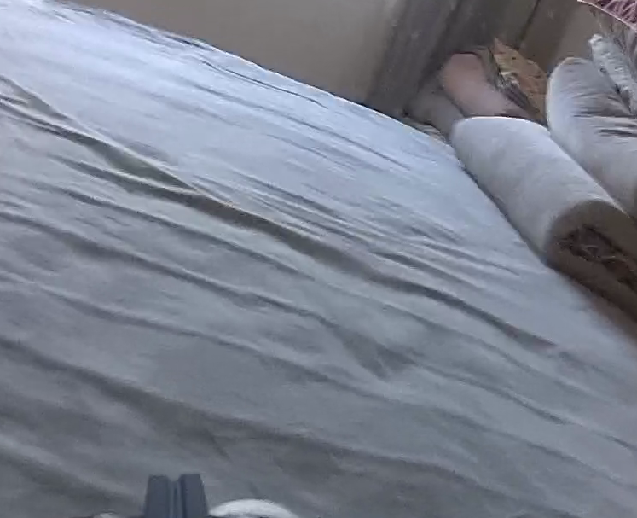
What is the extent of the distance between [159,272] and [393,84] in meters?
2.242

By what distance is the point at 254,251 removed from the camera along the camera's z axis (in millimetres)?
433

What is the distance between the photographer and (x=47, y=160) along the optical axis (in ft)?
1.381

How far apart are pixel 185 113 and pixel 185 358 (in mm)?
497

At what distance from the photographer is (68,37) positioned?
904 millimetres

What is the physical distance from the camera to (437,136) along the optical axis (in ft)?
7.101

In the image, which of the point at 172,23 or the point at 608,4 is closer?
the point at 608,4

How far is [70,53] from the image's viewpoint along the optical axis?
804mm

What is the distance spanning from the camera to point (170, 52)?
1.135 m

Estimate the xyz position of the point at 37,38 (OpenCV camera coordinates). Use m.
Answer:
(-0.389, -0.332, 0.825)

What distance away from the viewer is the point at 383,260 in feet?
1.758

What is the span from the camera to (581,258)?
2.847ft

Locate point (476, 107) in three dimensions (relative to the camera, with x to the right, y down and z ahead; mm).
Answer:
(534, -501, 2030)

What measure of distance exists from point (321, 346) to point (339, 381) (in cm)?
3.3

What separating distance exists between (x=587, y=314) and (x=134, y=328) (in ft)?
2.023

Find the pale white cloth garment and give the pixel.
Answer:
[247,510]

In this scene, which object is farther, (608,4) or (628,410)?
(608,4)

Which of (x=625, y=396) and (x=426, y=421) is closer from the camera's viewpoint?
(x=426, y=421)
